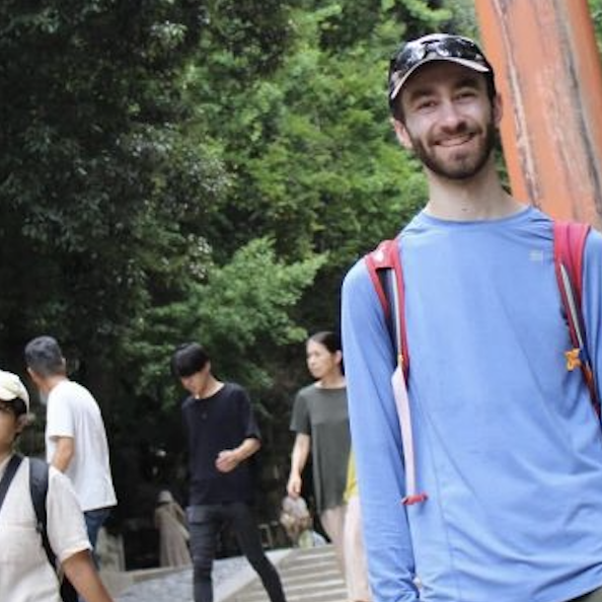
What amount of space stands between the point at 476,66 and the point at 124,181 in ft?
45.8

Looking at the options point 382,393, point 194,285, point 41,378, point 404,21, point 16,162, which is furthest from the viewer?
point 404,21

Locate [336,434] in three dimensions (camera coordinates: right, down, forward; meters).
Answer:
(0.20, 0.74, 7.97)

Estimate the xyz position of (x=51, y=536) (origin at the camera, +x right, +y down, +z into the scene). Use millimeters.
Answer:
(-698, 658, 3977)

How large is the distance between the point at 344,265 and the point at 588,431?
21.7 meters

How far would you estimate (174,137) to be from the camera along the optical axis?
17283 mm

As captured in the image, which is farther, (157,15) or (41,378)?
(157,15)

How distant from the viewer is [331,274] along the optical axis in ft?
79.9

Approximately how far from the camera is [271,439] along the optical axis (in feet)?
79.5

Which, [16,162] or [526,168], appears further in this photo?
[16,162]

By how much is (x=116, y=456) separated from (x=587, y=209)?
15.0m

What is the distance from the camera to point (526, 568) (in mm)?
2336

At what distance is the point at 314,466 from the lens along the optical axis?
813 cm

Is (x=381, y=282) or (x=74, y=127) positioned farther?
(x=74, y=127)

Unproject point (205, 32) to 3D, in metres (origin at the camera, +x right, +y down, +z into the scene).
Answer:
(-1.20, -3.35, 18.00)

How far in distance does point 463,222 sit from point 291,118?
21.2m

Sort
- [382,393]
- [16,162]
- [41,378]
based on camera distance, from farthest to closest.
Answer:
[16,162] → [41,378] → [382,393]

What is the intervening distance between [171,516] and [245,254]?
3876 millimetres

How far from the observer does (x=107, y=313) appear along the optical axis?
17656 millimetres

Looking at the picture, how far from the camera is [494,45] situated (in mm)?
7965

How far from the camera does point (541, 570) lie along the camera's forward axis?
2.33 meters

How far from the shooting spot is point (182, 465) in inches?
924

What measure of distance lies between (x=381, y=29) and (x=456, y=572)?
24941 millimetres
